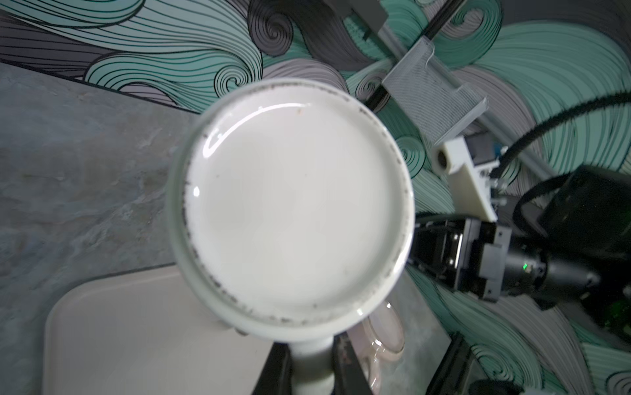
Q1. What's the depth of the point at column 538, row 152 in this frame? Give it in centimetres. Just the number.
A1. 54.4

Q2. What's the depth of the point at column 498, row 223 in this frame? Give it in centimetres. Just the number.
A2. 18.6

Q3. What's the depth of the point at column 123, row 62 in this frame? Give it in centimetres. Just the number.
A3. 43.8

Q4. What's the depth of the point at column 555, row 319 in this frame? Give it in centimetres. Just the number.
A4. 53.2

Q5. What's the depth of the point at column 243, row 158 in this frame? Give it in centimetres. Just the number.
A5. 6.4

Q6. What's the depth of the point at column 326, row 91 in this frame? Give it in centimetres. Just the number.
A6. 6.9

